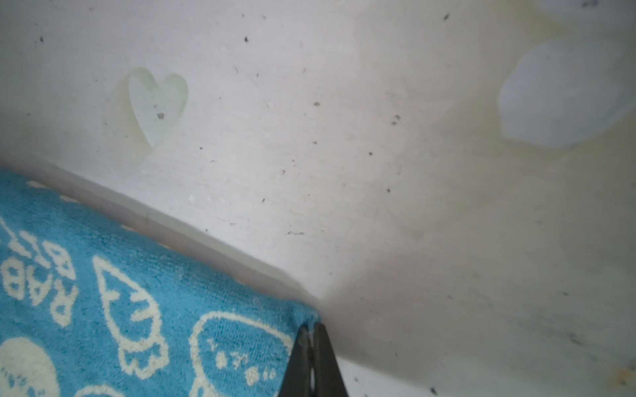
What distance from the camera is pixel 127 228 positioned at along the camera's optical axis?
0.367 ft

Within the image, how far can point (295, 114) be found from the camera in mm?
92

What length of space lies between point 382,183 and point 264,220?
5.2 cm

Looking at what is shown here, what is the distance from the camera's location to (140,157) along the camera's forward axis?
10.9 cm

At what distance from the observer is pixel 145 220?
4.40 inches

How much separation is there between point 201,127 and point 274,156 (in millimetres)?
37

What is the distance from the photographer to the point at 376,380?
9.4cm

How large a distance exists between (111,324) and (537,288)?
189 millimetres

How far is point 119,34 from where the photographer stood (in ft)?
0.347

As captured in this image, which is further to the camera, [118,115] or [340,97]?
[118,115]

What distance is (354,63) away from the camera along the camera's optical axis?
0.280 feet

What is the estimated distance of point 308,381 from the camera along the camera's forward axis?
0.215 feet

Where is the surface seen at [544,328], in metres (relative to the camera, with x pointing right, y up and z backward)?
(0.083, -0.040, -0.080)

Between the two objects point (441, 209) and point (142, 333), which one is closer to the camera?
point (441, 209)

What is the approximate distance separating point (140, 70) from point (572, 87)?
170 mm

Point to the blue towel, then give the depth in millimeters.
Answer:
(137,309), 108 millimeters

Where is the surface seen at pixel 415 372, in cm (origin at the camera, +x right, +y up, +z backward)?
(4.2, -6.2, -9.0)
